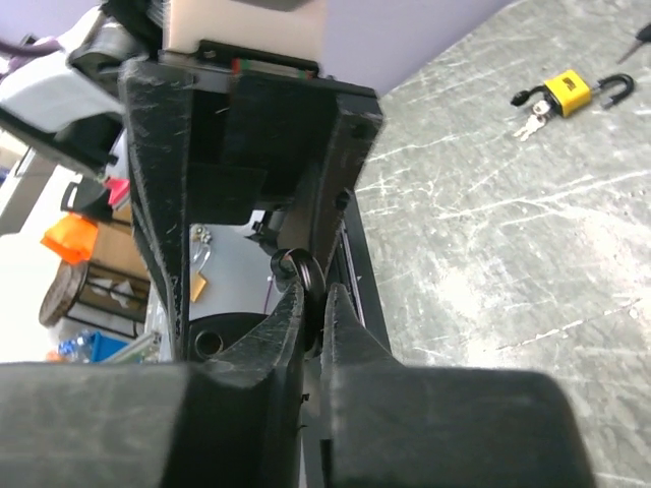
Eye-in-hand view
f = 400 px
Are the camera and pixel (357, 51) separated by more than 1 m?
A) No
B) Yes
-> A
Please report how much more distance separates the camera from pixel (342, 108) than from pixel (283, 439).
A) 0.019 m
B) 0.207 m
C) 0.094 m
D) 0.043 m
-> C
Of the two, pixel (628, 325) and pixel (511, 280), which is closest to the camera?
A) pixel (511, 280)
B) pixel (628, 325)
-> B
